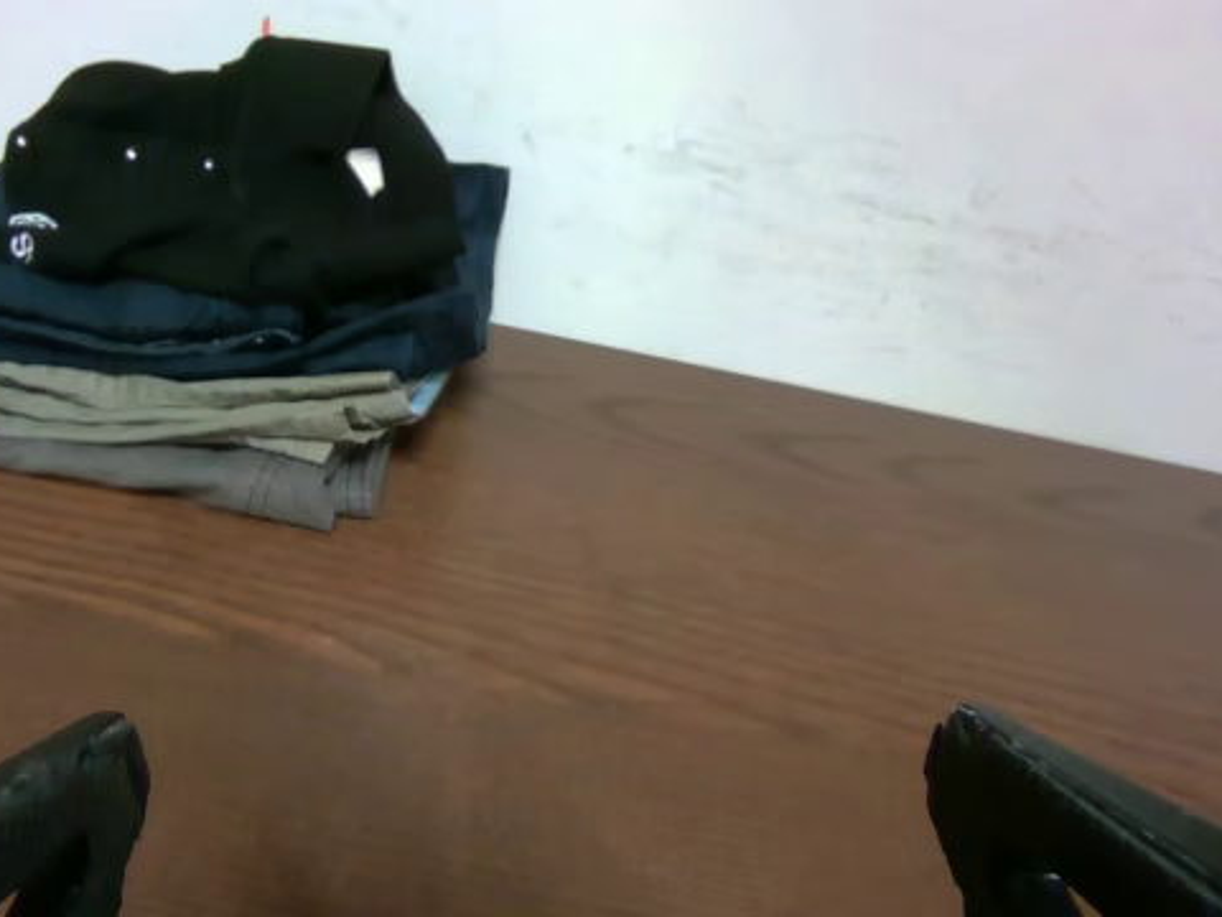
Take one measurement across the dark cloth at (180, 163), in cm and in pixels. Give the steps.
Real span ≈ 22.1 cm
Endpoints: (6, 149), (450, 185)
Span in the image = √((450 − 6)² + (185 − 149)²) = 445 px
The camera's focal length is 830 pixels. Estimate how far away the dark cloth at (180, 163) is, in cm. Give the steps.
Distance from the camera = focal length × real span / span in the image = 830 × 22.1 / 445 = 41.2 cm
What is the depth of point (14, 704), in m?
0.270
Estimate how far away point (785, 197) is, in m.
0.549
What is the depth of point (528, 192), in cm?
55.6
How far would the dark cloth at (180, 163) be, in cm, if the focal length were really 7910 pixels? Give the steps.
Distance from the camera = focal length × real span / span in the image = 7910 × 22.1 / 445 = 392.8 cm
